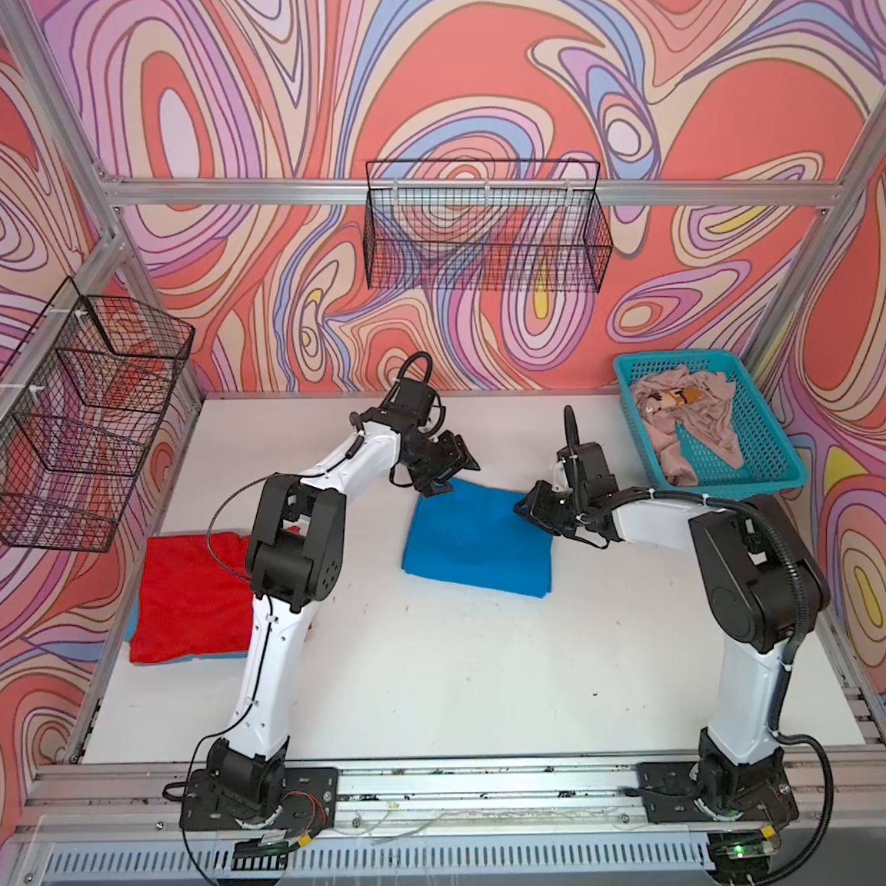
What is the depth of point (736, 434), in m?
1.130
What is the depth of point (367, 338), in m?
1.181
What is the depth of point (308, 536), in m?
0.607
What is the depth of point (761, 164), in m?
0.926
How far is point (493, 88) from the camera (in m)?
0.844
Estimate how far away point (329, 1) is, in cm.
76.3
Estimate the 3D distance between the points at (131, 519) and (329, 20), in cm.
86.6
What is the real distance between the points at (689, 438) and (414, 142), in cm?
77.7
